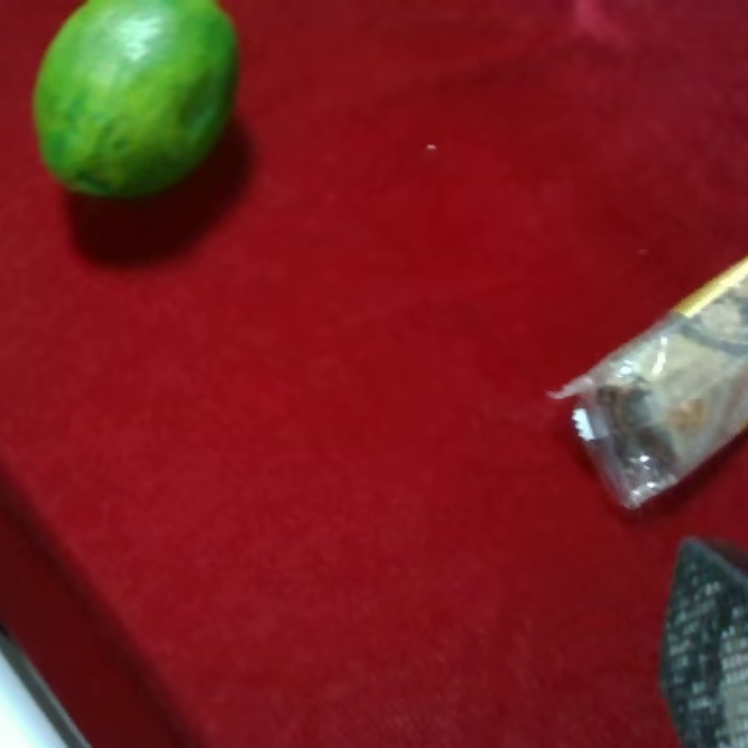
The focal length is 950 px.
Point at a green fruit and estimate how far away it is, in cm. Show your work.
Location: (137, 74)
Edge pixels: (35, 98), (232, 98)
Apparent size = 232 - 35 = 197 px
Physical size ≈ 6.9 cm
Distance from the camera = focal length · physical size / apparent size = 950 · 6.9 / 197 = 33.3 cm
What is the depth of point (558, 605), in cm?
32.5
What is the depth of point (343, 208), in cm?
37.0
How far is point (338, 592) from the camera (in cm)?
32.6
